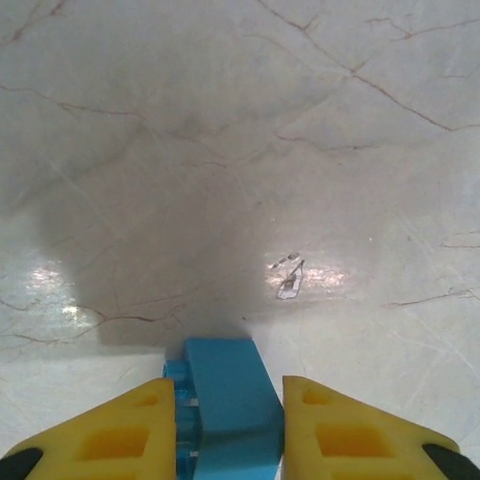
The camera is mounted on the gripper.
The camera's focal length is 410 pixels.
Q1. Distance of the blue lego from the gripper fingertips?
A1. 0.9 cm

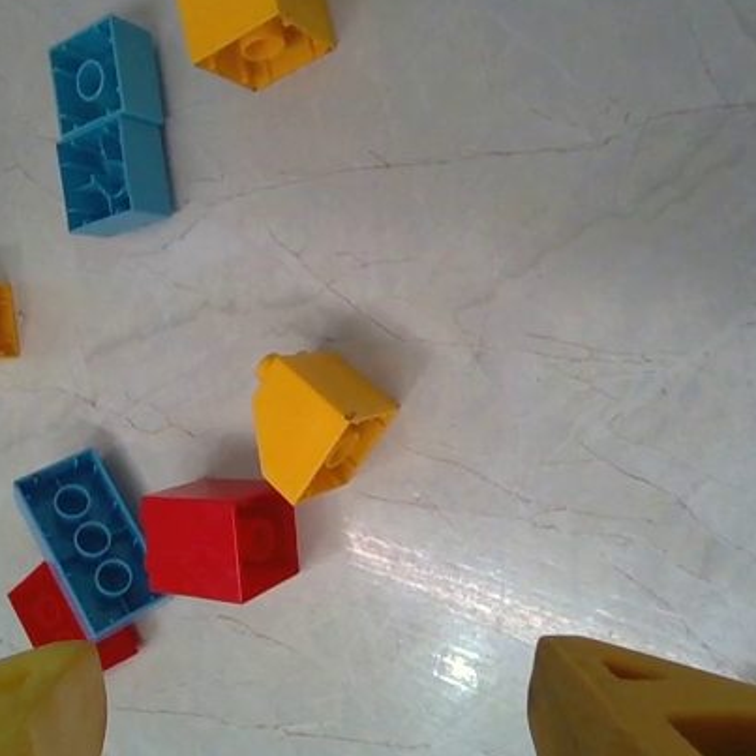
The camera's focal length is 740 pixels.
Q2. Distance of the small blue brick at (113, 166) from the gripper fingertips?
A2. 21.2 cm

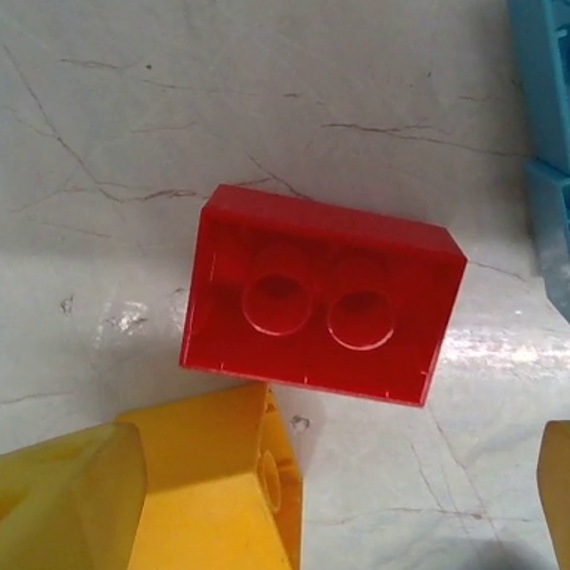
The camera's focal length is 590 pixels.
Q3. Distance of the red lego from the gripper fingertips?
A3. 2.8 cm

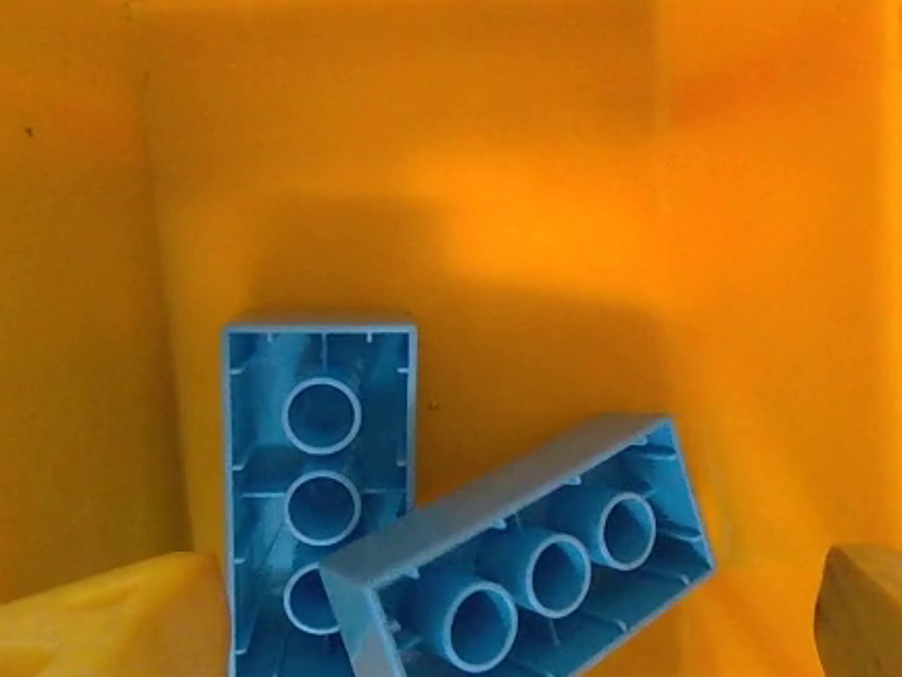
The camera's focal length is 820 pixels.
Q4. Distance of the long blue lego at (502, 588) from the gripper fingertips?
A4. 2.7 cm

